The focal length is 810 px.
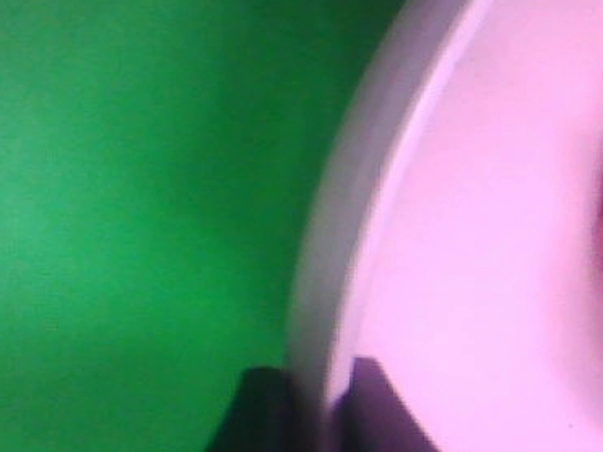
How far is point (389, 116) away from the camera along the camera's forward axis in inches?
3.83

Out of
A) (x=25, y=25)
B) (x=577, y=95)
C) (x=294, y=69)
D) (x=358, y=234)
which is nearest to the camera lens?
(x=358, y=234)

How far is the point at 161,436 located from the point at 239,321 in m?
0.039

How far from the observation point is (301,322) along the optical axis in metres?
0.109

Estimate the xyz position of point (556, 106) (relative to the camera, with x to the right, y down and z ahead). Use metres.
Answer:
(0.044, -0.021, 0.141)

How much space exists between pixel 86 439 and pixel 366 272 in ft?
0.474

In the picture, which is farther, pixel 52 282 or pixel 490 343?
pixel 52 282

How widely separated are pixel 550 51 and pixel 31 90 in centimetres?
11.5

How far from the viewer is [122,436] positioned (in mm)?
223

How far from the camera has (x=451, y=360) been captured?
14.1 centimetres

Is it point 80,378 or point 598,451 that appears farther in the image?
point 80,378

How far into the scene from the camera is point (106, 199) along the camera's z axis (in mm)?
204

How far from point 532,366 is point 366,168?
7.5 centimetres

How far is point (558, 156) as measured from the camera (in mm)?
146

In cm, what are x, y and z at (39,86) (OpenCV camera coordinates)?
(-6.0, -3.2, 18.7)

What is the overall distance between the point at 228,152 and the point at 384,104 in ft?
0.404

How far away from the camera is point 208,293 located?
22.7cm

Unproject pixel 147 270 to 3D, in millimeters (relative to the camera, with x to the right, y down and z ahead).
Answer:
(-41, 12, 215)

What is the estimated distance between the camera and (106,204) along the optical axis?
0.670 ft

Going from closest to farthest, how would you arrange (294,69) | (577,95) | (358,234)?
(358,234) → (577,95) → (294,69)

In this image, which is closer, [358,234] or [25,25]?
[358,234]

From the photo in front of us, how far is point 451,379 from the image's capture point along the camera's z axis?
14.2 cm

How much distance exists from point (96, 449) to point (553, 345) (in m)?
0.125
